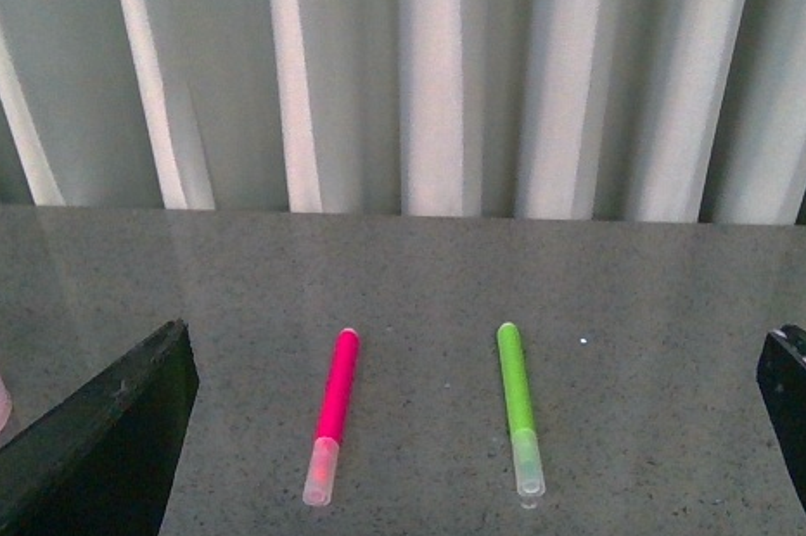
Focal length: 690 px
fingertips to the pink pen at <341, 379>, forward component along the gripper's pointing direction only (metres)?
0.252

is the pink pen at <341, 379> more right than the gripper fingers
no

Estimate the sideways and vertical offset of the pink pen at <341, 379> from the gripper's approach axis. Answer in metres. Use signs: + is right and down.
(-0.053, 0.264)

